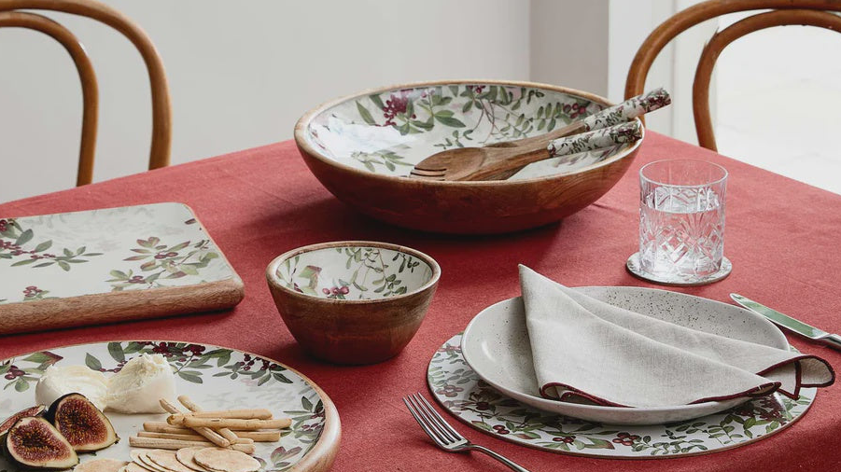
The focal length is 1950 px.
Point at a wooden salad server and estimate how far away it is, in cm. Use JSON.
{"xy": [542, 144], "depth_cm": 196.7}
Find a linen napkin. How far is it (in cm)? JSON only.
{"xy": [647, 355], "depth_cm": 158.9}
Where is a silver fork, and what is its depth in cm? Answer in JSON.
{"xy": [463, 444], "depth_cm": 150.2}
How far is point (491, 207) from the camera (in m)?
1.852
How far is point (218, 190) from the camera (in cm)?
210.2
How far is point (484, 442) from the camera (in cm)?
152.1
